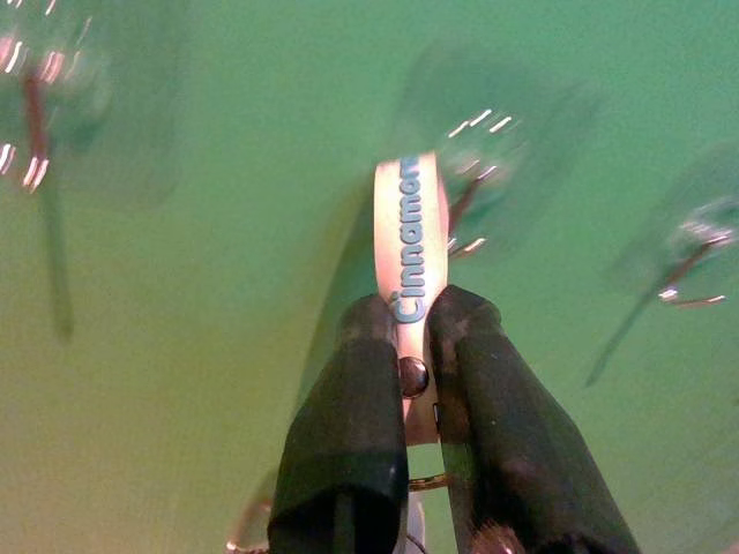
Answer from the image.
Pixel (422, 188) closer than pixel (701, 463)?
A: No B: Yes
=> B: Yes
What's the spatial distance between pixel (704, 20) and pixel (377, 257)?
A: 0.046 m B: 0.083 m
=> B: 0.083 m
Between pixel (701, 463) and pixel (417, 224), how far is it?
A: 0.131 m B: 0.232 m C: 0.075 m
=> B: 0.232 m
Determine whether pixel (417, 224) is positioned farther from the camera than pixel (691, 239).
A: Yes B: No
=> B: No
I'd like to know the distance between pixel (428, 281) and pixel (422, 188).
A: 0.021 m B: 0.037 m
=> A: 0.021 m
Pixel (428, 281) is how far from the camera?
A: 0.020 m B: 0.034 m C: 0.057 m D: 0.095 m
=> D: 0.095 m
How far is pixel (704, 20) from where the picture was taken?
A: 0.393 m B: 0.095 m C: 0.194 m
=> B: 0.095 m
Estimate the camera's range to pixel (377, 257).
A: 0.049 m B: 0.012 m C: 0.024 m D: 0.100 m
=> D: 0.100 m
